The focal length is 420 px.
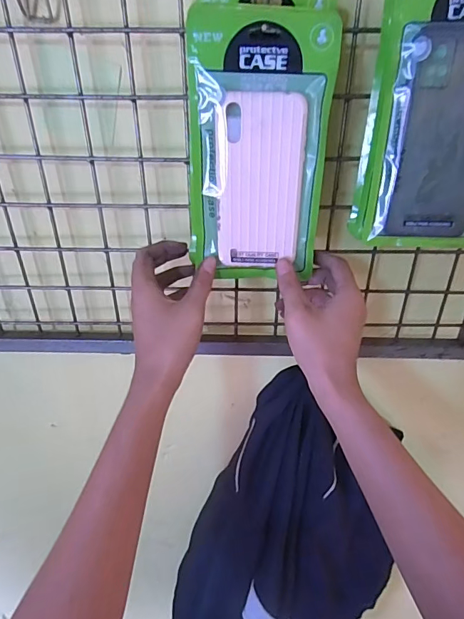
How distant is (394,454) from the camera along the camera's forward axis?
0.326 m

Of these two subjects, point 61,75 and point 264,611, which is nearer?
point 61,75

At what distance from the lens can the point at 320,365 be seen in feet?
1.148

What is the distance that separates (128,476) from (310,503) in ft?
1.253

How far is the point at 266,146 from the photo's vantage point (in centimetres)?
34.8

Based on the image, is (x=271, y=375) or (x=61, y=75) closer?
(x=61, y=75)

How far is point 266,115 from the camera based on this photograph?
1.103 feet

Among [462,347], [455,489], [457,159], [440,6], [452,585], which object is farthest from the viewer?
[455,489]

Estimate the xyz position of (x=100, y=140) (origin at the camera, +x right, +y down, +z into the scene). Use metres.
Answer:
(-0.135, -0.174, 0.443)

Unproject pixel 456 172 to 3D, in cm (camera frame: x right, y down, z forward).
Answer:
(19.4, -11.8, 36.5)

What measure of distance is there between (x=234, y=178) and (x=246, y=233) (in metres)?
0.050

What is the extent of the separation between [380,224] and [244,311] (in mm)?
211

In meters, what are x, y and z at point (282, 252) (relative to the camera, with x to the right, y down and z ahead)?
(0.048, -0.053, 0.395)

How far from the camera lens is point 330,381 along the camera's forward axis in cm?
34.7

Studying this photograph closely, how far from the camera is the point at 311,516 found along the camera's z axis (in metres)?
0.629

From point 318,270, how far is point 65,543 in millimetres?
320

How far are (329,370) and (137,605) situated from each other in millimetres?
1318

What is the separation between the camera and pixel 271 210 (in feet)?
1.232

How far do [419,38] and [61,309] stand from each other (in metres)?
0.483

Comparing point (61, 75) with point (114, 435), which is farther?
point (61, 75)

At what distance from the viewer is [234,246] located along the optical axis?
1.296ft

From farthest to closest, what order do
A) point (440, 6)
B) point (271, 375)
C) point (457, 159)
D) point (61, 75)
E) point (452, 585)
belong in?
point (271, 375) > point (61, 75) > point (457, 159) > point (440, 6) > point (452, 585)

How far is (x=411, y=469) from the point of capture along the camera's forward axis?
0.323 metres
